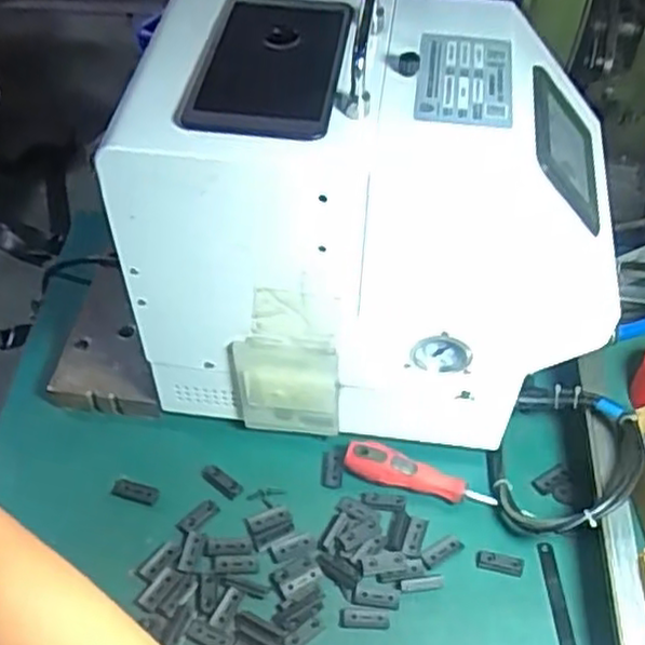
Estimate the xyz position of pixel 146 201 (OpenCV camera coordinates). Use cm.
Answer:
(-11.2, -7.5, 50.1)

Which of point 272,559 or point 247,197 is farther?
point 272,559

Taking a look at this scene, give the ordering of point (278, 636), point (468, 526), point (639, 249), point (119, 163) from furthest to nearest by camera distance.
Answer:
point (639, 249), point (468, 526), point (278, 636), point (119, 163)

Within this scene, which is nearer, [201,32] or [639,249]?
[201,32]

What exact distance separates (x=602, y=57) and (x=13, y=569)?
0.870 metres

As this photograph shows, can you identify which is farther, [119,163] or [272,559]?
[272,559]

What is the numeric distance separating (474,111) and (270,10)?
0.182 metres

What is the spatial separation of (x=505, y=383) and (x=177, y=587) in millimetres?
300

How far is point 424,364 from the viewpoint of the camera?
0.591 metres

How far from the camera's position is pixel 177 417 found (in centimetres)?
68.9

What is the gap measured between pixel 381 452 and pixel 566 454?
0.526 feet

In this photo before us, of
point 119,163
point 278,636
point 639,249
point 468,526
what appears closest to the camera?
point 119,163

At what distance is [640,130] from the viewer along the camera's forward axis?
1.162 metres

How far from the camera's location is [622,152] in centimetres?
119.4

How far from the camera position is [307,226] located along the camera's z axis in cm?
50.0

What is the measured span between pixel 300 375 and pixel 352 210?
164mm

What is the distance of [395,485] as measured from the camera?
2.073 ft

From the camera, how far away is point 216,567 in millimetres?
582

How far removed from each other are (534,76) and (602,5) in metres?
0.412

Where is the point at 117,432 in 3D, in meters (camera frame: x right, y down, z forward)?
(-0.188, 0.102, 0.688)

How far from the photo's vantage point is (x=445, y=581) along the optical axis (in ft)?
1.903

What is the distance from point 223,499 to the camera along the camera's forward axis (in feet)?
2.059

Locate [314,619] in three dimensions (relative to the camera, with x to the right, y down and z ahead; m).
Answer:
(-0.006, 0.227, 0.552)
